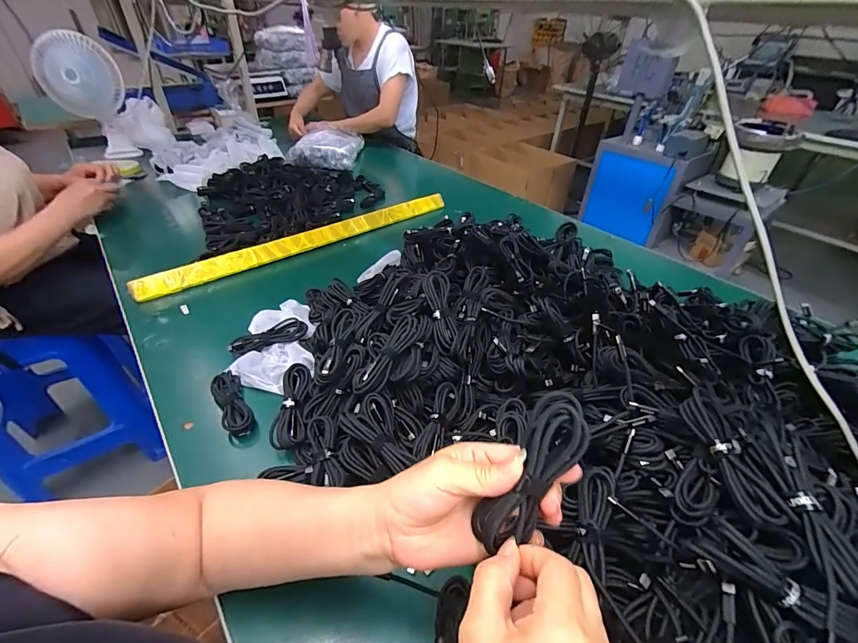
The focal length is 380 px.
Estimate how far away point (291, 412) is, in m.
0.466
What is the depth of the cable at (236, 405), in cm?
50.0
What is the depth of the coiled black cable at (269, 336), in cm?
57.0
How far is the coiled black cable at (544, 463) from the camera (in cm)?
23.6
